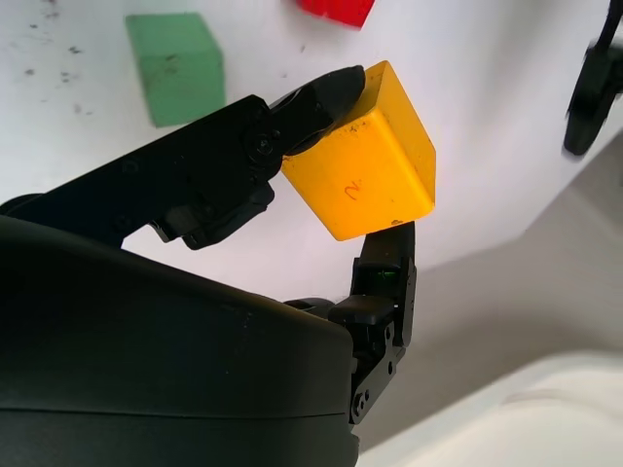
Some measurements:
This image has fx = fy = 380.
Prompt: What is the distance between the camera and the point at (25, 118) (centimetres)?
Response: The point at (25, 118) sits about 25.5 centimetres away.

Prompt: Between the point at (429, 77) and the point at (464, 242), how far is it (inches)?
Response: The distance is about 19.6 inches.

